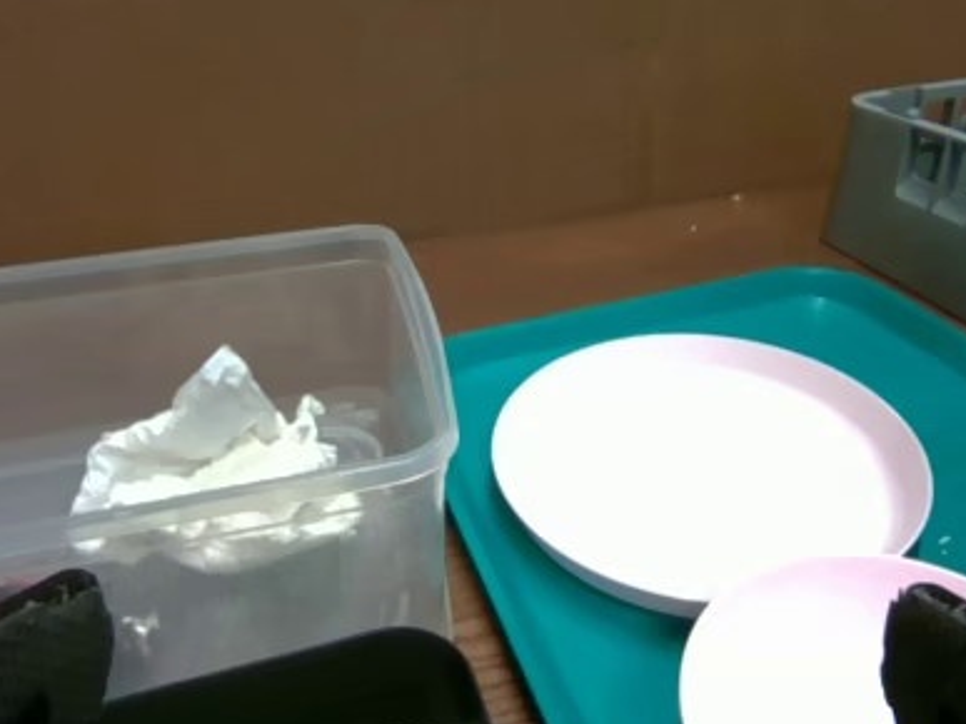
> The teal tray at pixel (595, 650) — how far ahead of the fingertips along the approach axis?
139 mm.
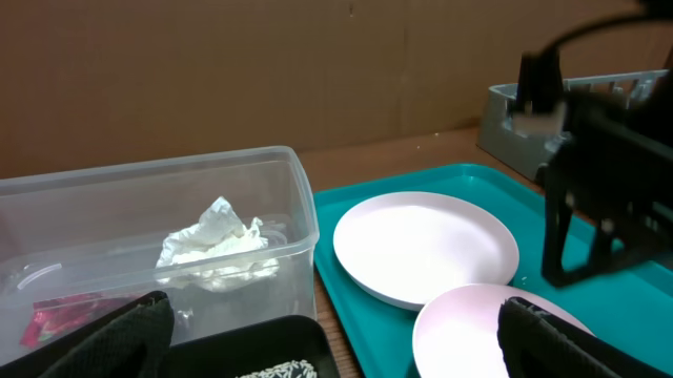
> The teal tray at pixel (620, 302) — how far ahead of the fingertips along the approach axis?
154 mm.
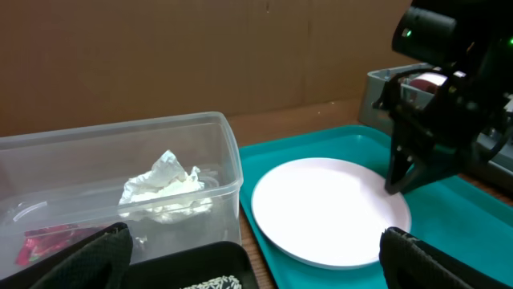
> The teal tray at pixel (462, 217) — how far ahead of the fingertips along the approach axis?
175 mm.
